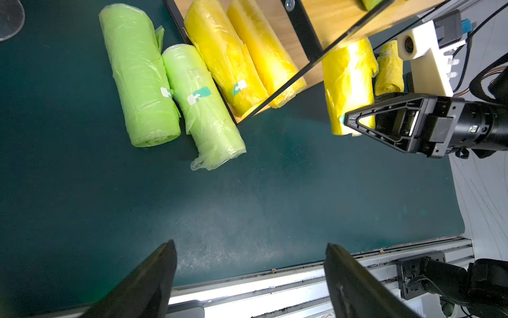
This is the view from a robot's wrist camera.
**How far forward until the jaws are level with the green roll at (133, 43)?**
0.149 m

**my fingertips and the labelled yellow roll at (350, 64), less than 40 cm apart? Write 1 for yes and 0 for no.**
1

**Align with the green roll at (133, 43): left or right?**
left

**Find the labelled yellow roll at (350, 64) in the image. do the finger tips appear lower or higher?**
lower

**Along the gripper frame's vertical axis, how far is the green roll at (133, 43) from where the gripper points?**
0.100 m up

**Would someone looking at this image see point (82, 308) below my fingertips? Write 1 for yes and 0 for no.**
1

